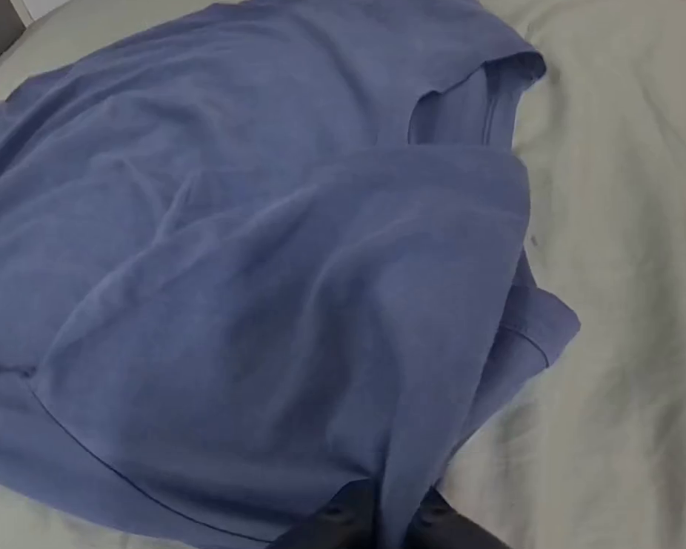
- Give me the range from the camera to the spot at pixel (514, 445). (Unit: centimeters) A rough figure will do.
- About 13 centimeters from the camera.
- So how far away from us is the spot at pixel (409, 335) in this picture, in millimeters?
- Maybe 132 millimeters.
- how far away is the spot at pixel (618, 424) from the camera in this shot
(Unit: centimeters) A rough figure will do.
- The depth is 13 centimeters.
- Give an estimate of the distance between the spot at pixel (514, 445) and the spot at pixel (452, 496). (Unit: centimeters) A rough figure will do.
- About 3 centimeters apart.
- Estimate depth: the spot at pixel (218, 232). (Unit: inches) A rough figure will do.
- The depth is 8 inches.
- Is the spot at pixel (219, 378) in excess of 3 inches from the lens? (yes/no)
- yes
